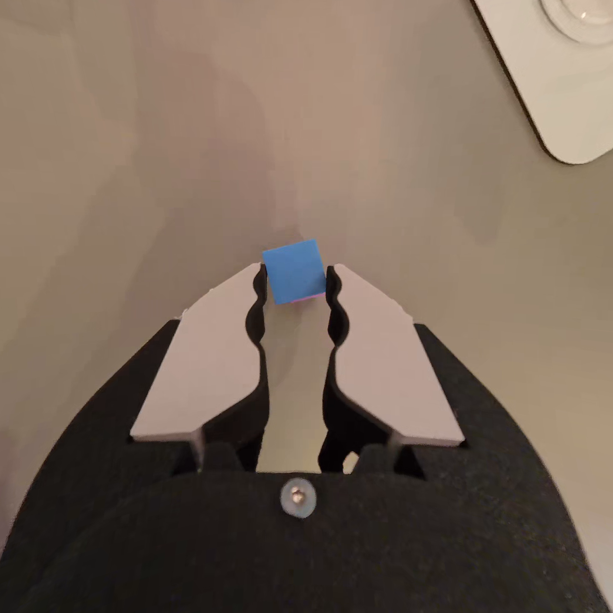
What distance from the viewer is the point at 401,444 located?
0.064 meters

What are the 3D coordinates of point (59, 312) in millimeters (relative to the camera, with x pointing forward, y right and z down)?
(195, -166, 3)

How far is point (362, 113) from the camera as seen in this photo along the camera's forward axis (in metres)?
0.209

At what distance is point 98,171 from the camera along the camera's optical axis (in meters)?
0.191

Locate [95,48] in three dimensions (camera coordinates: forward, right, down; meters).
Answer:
(0.184, -0.140, -0.172)

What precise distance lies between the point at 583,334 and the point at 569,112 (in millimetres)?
170

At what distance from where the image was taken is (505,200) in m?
0.228

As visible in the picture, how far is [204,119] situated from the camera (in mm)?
196

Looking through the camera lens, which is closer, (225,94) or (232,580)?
(232,580)

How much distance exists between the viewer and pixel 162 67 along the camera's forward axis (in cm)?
19.0

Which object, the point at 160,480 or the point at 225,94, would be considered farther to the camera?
the point at 225,94

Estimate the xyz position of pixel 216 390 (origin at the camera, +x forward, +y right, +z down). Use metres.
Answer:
(0.072, -0.022, 0.020)

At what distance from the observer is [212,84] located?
0.640 feet

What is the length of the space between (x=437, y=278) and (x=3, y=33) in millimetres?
335

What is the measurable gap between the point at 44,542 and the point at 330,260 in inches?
7.54

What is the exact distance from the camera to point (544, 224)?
9.16 inches

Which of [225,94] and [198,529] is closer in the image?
[198,529]

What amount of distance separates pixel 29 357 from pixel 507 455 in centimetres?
26.1

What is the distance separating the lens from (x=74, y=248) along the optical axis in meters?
0.193

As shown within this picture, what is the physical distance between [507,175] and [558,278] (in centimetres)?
8.9

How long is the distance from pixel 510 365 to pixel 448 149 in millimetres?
171
